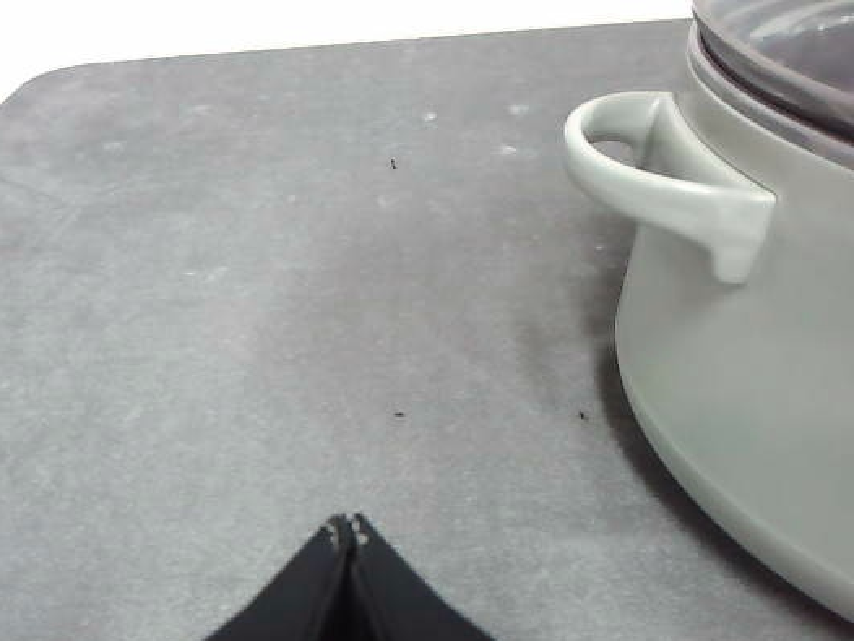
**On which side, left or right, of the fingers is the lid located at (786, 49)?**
right

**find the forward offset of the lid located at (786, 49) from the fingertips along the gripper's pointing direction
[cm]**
16.9

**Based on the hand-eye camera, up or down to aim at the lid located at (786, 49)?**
up

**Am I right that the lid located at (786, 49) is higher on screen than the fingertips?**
yes

